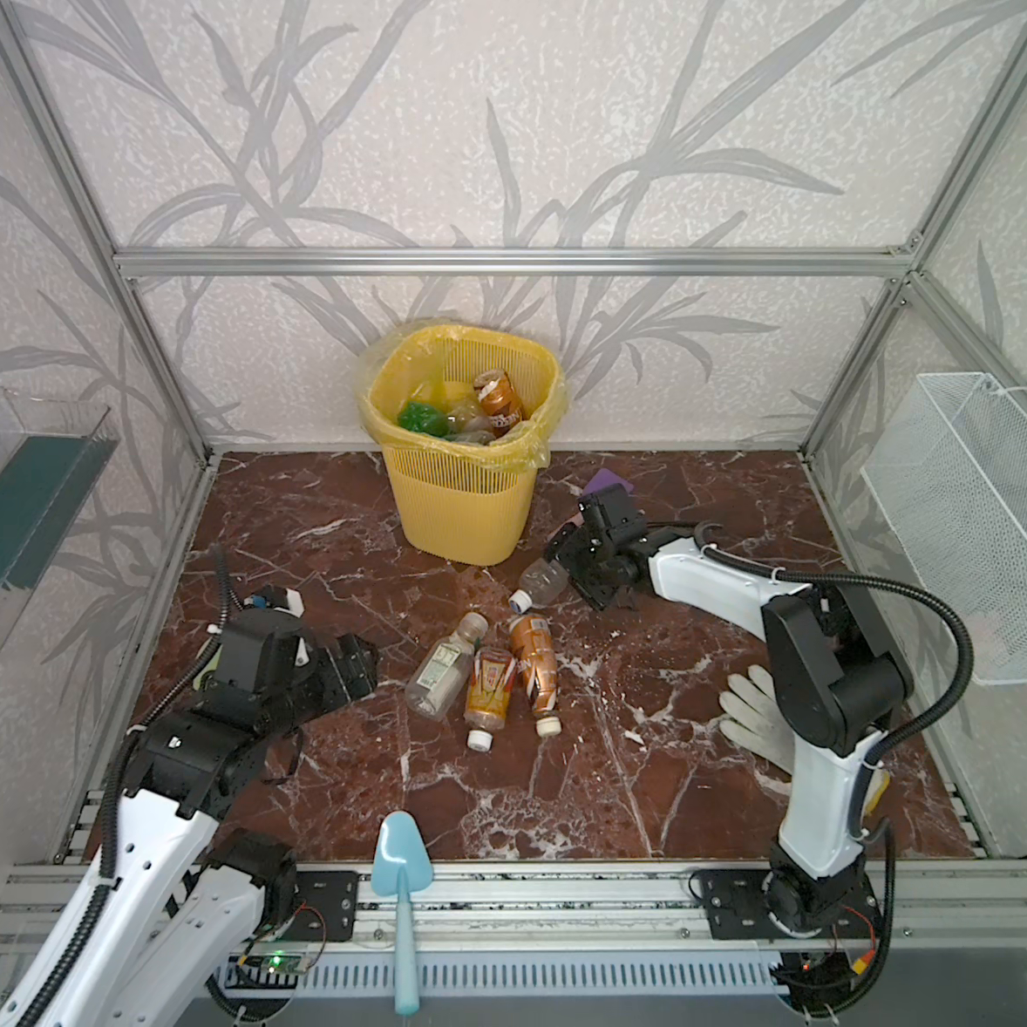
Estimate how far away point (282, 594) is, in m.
0.69
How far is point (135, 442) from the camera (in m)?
1.07
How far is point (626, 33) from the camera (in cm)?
77.4
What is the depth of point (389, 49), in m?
0.79
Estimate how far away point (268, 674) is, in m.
0.56
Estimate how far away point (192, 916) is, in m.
0.58
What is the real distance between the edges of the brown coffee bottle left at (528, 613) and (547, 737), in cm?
16.9
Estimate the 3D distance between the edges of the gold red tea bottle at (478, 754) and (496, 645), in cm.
14.5
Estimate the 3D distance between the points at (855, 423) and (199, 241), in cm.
115.0
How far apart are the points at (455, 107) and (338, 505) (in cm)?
65.0
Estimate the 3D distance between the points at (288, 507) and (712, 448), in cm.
81.5
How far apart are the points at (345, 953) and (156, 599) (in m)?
0.64
